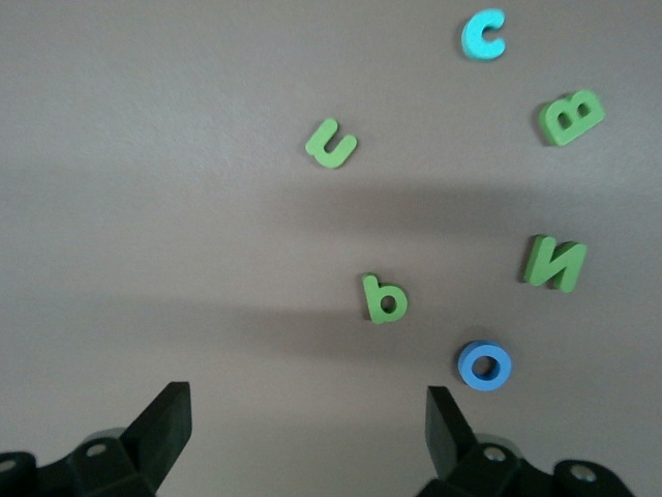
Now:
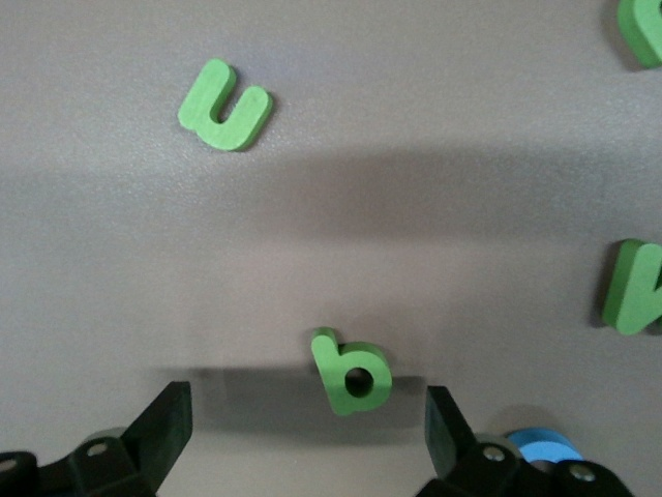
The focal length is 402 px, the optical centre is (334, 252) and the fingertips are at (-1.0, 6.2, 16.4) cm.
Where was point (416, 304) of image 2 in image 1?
[423, 263]
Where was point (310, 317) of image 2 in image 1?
[363, 266]
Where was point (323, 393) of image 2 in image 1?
[365, 311]
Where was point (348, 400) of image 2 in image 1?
[381, 314]
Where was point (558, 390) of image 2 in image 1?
[497, 317]
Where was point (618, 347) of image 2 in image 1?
[530, 293]
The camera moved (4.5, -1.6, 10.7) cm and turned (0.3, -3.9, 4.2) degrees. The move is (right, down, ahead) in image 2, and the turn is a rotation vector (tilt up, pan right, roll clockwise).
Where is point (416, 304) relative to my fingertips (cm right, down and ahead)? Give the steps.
Match in image 1: (423, 263)
Lens distortion: small
Corrected for the turn = (423, 263) rotated by (-0.3, 3.9, -4.2) degrees = (453, 258)
Shift in y = 258 - 304 = -46 px
Pixels from centre = 258 - 252 = 6 px
Depth = (focal length × move down - pixels from centre × move ahead) / shift = (402 × (-1.6) - 6 × 10.7) / (-46) = (-643.2 - 64.2) / (-46) = -707.4 / (-46) = 15.4 cm
Right of the camera = (x - centre x) × depth / focal length = (416 - 334) × 15.4 / 402 = 3.1 cm
Down from the camera = (y - centre y) × depth / focal length = (304 - 252) × 15.4 / 402 = 2.0 cm
From the fingertips = (right, down, depth) - fingertips = (3.1, 2.0, 15.4) - (-1.0, 6.2, 16.4) = (4.1, -4.2, -1.0) cm
Would the fingertips close on that exact spot? no
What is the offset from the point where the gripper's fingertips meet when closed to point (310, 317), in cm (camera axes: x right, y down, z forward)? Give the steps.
Match in image 1: (363, 266)
Lens distortion: small
Corrected for the turn = (363, 266) rotated by (-0.3, 3.9, -4.2) degrees = (392, 265)
Shift in x = 392 - 310 = 82 px
Pixels from centre = 392 - 334 = 58 px
Depth = (focal length × move right - pixels from centre × move ahead) / shift = (402 × 4.5 - 58 × 10.7) / 82 = (1809 - 620.6) / 82 = 1188.4 / 82 = 14.5 cm
Right of the camera = (x - centre x) × depth / focal length = (310 - 334) × 14.5 / 402 = -0.9 cm
Down from the camera = (y - centre y) × depth / focal length = (317 - 252) × 14.5 / 402 = 2.3 cm
From the fingertips = (right, down, depth) - fingertips = (-0.9, 2.3, 14.5) - (-1.0, 6.2, 16.4) = (0.1, -3.9, -1.9) cm
Would the fingertips close on that exact spot? no
